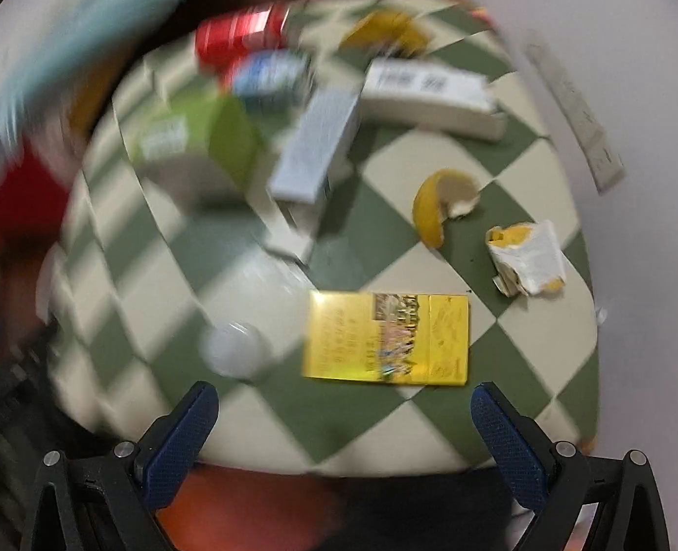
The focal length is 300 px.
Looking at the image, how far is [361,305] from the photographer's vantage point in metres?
0.174

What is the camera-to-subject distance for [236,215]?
0.703 ft

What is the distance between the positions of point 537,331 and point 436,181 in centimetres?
11.6

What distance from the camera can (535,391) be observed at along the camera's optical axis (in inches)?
6.06

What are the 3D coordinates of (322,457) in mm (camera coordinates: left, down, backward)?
(11, 114, -164)

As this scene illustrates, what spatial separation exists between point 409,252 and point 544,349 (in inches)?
4.43

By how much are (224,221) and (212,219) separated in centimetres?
1.2

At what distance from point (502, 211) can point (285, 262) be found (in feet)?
0.520

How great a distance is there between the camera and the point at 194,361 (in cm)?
19.1

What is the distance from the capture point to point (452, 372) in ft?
0.514

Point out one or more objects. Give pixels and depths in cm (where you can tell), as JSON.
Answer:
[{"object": "curved yellow peel", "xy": [438, 203]}, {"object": "crumpled white wrapper", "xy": [528, 258], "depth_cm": 16.3}]

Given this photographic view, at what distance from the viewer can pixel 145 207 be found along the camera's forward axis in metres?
0.250

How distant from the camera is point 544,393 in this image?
15.2 cm

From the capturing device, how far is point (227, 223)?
214mm

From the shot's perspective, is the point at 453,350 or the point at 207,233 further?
the point at 207,233

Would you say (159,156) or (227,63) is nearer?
(159,156)

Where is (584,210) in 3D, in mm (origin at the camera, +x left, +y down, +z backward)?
(-542, -156, -491)

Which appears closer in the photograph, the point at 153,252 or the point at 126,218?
the point at 153,252
